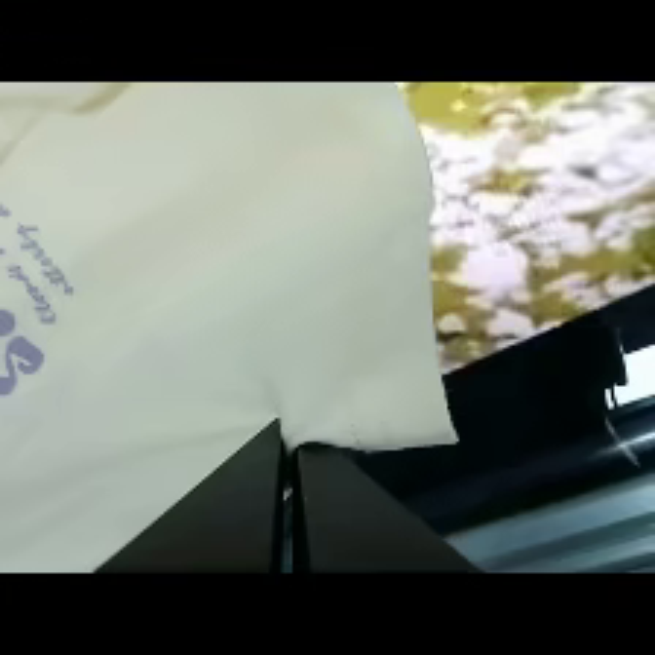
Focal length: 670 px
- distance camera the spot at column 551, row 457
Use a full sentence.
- Seen from the camera, the spot at column 551, row 457 lies at a depth of 27.6 cm.
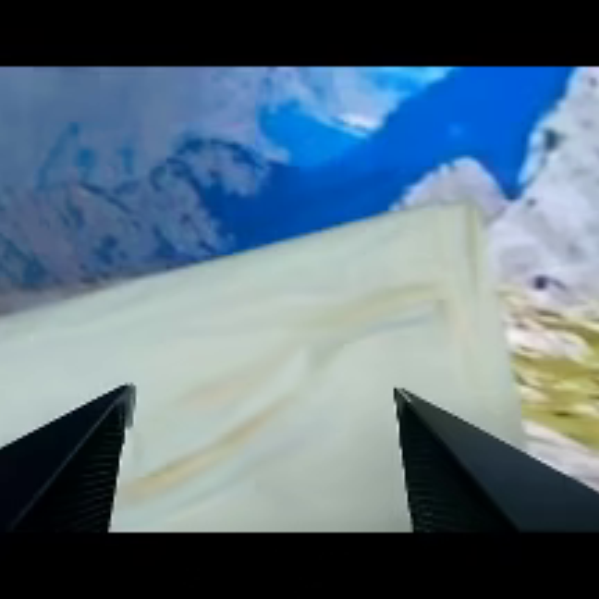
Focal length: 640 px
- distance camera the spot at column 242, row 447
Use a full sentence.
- Seen from the camera, the spot at column 242, row 447 lies at a depth of 32.6 cm.
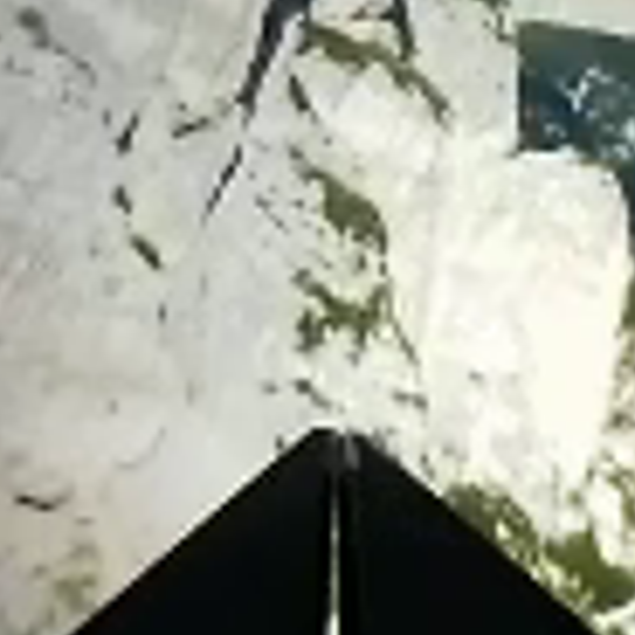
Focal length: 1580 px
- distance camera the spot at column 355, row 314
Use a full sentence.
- Seen from the camera, the spot at column 355, row 314 lies at a depth of 43.2 cm.
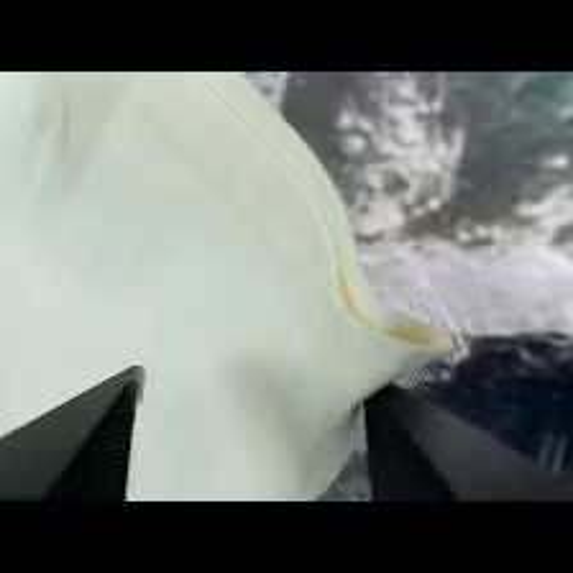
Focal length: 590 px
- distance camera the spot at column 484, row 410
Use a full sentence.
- Seen from the camera, the spot at column 484, row 410 lies at a depth of 17.2 cm.
